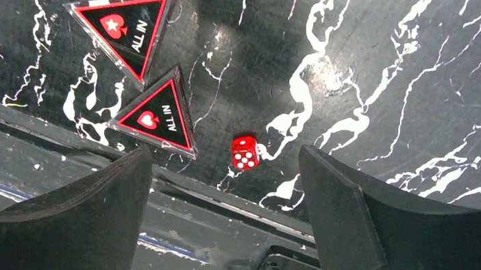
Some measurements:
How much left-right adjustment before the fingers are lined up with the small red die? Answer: 1.3 cm to the right.
